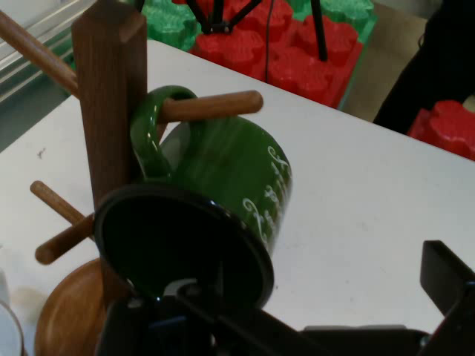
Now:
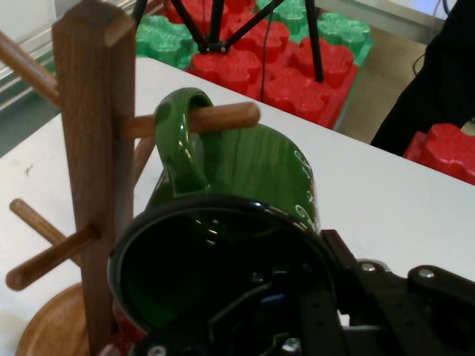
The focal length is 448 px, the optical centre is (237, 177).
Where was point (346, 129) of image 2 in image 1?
[351, 107]
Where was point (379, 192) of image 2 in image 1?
[381, 170]
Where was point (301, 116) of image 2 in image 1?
[305, 95]
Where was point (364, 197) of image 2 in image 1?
[366, 175]
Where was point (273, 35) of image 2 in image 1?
[276, 13]
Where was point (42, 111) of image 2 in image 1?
[51, 95]
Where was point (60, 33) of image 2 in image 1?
[79, 32]
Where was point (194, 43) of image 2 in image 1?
[197, 23]
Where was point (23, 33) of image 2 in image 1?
[30, 17]
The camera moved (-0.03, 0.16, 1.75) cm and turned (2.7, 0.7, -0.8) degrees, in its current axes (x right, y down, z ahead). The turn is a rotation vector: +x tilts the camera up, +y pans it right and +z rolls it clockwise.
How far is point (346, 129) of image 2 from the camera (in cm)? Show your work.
In image 1: (351, 107)
Lens distortion: small
Corrected for the turn = (351, 107) rotated by (-2.7, -0.7, 0.8) degrees = (345, 130)
Parallax in x = 345 − 346 = -1 px, too small to triangulate
Depth by eye ≈ 170.7 cm
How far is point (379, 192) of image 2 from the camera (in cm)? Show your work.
In image 1: (381, 170)
Lens distortion: small
Corrected for the turn = (381, 170) rotated by (-2.7, -0.7, 0.8) degrees = (375, 193)
Parallax in x = 375 − 379 = -4 px, too small to triangulate
Depth by eye ≈ 60.7 cm
